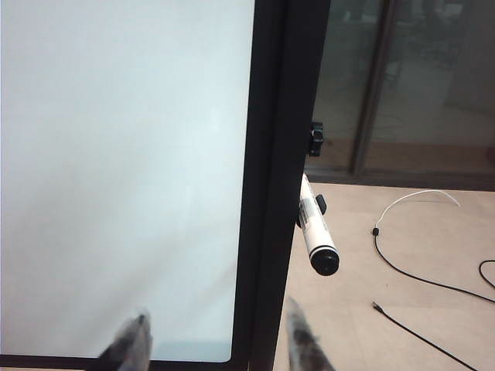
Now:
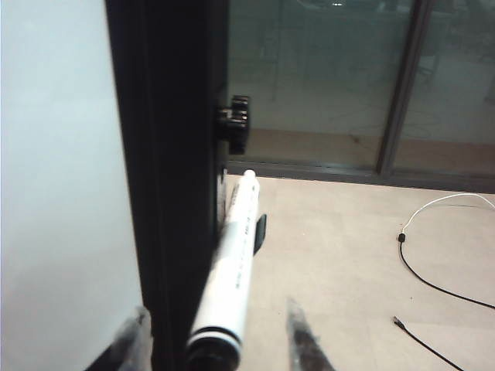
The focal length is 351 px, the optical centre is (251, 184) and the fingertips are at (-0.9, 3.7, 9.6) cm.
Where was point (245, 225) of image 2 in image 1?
[313, 200]
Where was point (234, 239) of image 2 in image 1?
[312, 207]
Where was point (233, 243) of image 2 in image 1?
[313, 209]
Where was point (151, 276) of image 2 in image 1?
[250, 236]
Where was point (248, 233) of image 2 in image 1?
[316, 204]
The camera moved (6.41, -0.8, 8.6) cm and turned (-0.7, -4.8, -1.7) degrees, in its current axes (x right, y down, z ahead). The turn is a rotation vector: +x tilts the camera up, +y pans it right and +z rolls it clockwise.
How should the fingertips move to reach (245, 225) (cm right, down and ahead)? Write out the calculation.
In image 1: (313, 200)
Lens distortion: small
With the camera's turn undone = (313, 200) rotated by (0.7, 4.8, 1.7) degrees = (343, 198)
Parallax in x = 343 − 245 = 98 px
Pixels from centre = 343 − 251 = 92 px
Depth = (focal length × move right − pixels from centre × move ahead) ÷ parallax = (351 × 6.41 − 92 × 8.6) ÷ 98 = (2249.91 − 791.2) ÷ 98 = 1458.71 ÷ 98 = 14.9 cm
Right of the camera = (x − centre x) × depth ÷ focal length = (245 − 251) × 14.9 ÷ 351 = -0.3 cm
Down from the camera = (y − centre y) × depth ÷ focal length = (225 − 184) × 14.9 ÷ 351 = 1.7 cm
Offset = (right, down, depth) − fingertips = (-0.3, 1.7, 14.9) − (-0.9, 3.7, 9.6) = (0.6, -2.0, 5.3) cm
Between the fingers? no
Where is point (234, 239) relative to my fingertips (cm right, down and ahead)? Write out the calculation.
In image 1: (312, 207)
Lens distortion: small
With the camera's turn undone = (312, 207) rotated by (0.7, 4.8, 1.7) degrees = (342, 205)
Parallax in x = 342 − 234 = 108 px
Pixels from centre = 342 − 251 = 91 px
Depth = (focal length × move right − pixels from centre × move ahead) ÷ parallax = (351 × 6.41 − 91 × 8.6) ÷ 108 = (2249.91 − 782.6) ÷ 108 = 1467.31 ÷ 108 = 13.6 cm
Right of the camera = (x − centre x) × depth ÷ focal length = (234 − 251) × 13.6 ÷ 351 = -0.7 cm
Down from the camera = (y − centre y) × depth ÷ focal length = (239 − 184) × 13.6 ÷ 351 = 2.1 cm
Offset = (right, down, depth) − fingertips = (-0.7, 2.1, 13.6) − (-0.9, 3.7, 9.6) = (0.2, -1.6, 4.0) cm
Between the fingers? no
